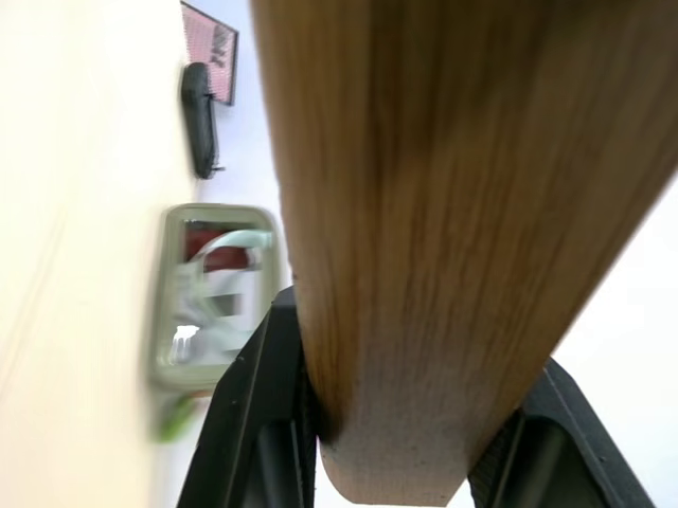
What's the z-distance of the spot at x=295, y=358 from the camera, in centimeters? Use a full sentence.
Measured from the camera, the spot at x=295, y=358 is 6.3 centimetres away.
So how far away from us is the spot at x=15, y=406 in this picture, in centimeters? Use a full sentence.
Along the camera's viewing axis, the spot at x=15, y=406 is 22.3 centimetres out.
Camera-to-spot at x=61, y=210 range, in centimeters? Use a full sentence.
The z-distance from the camera to the spot at x=61, y=210 is 26.9 centimetres.
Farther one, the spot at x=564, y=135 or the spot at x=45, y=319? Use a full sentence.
When the spot at x=564, y=135 and the spot at x=45, y=319 are compared by camera distance, the farther is the spot at x=45, y=319.
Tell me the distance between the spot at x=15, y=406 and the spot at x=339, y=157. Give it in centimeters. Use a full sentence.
The estimated distance from the spot at x=339, y=157 to the spot at x=15, y=406 is 26.9 centimetres.
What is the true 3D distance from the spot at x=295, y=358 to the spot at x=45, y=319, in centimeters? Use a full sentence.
Between the spot at x=295, y=358 and the spot at x=45, y=319, the distance is 25.3 centimetres.
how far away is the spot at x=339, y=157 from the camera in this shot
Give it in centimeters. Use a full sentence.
The z-distance from the camera to the spot at x=339, y=157 is 3.9 centimetres.
